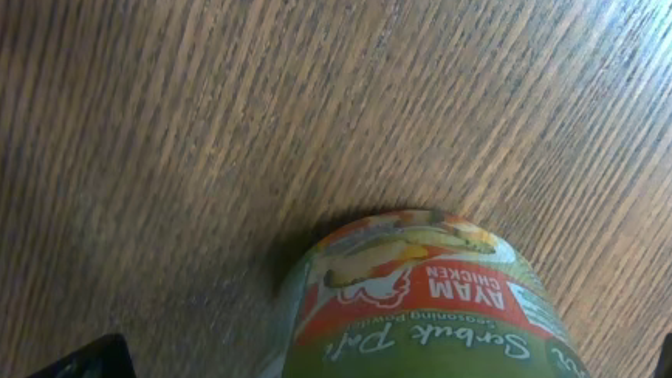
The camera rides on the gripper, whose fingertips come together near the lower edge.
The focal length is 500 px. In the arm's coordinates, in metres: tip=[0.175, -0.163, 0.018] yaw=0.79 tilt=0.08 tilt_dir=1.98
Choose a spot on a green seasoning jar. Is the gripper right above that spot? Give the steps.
Green seasoning jar: at (423, 366)
Going straight down, the gripper lands at: (396, 276)
Error right in the picture ≈ 0.003 m
Error up in the picture ≈ 0.018 m (measured parallel to the ground, though from here the point appears below the landing spot)
Picture right, in the arm's axes = (cos(yaw), sin(yaw)) = (cos(0.79), sin(0.79)) = (0.704, 0.710)
Picture up, in the arm's axes = (-sin(yaw), cos(yaw)) = (-0.710, 0.704)
Move = error right * picture right + error up * picture up = 0.003 * (0.704, 0.710) + 0.018 * (-0.710, 0.704) = (-0.011, 0.015) m
Target = tip + move = (0.175, -0.163) + (-0.011, 0.015) = (0.164, -0.148) m
Length of the move = sqrt((-0.011)^2 + 0.015^2) = 0.019 m
Lined up (within 0.02 m)? 0.019 < 0.02, so yes
